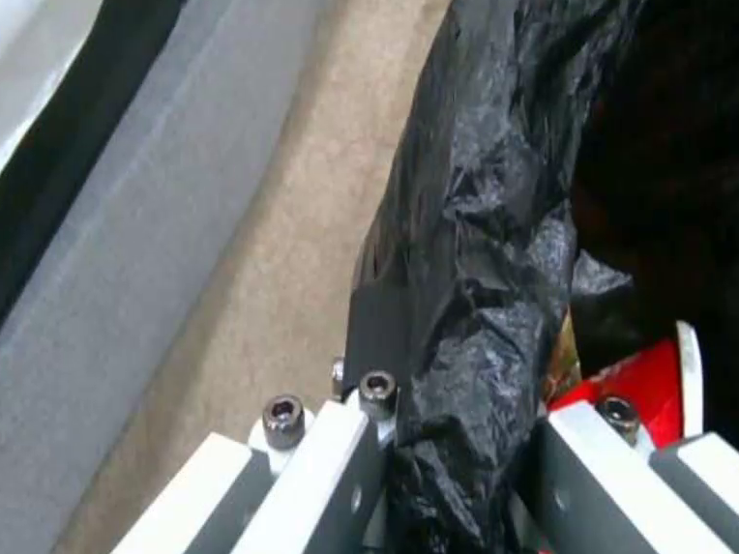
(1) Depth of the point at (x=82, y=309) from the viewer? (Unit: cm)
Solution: About 38.0 cm
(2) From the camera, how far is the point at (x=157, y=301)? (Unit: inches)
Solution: About 18.4 in
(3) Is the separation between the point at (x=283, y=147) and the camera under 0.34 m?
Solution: Nope
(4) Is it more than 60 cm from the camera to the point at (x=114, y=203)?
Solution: Nope
